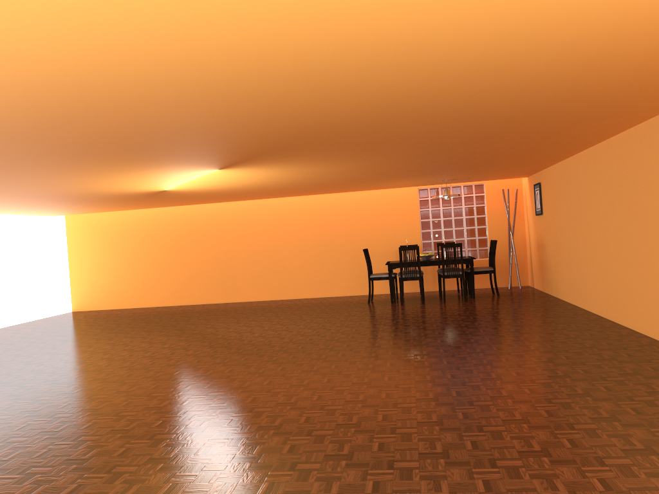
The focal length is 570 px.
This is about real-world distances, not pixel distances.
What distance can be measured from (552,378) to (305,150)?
2.52 meters

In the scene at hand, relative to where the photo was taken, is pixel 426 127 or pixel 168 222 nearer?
pixel 426 127

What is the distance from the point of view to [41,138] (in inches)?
138

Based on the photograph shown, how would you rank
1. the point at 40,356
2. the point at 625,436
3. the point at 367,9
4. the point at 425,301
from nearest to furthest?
the point at 367,9 → the point at 625,436 → the point at 40,356 → the point at 425,301

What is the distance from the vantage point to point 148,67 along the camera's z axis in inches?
90.6

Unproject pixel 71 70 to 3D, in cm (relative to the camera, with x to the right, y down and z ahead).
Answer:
(-103, -70, 227)

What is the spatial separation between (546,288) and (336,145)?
483 centimetres

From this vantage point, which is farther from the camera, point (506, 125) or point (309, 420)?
point (506, 125)

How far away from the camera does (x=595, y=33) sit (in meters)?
2.27

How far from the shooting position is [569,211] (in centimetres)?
668

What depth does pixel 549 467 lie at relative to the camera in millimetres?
2271

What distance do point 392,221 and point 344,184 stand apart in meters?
1.95

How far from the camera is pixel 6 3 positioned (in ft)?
5.40

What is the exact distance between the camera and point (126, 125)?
330cm

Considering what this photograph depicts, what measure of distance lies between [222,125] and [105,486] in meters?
2.08

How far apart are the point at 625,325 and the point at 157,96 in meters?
4.47

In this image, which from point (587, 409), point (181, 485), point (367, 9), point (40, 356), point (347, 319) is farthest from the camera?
point (347, 319)

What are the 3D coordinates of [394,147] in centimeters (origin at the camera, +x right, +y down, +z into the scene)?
(55, -85, 486)

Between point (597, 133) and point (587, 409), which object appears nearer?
point (587, 409)

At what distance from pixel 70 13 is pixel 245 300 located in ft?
27.4

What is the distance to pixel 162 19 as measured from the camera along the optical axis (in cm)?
184

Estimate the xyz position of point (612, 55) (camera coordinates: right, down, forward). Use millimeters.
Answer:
(1291, -872, 2598)

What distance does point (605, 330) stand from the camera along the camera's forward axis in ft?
16.4
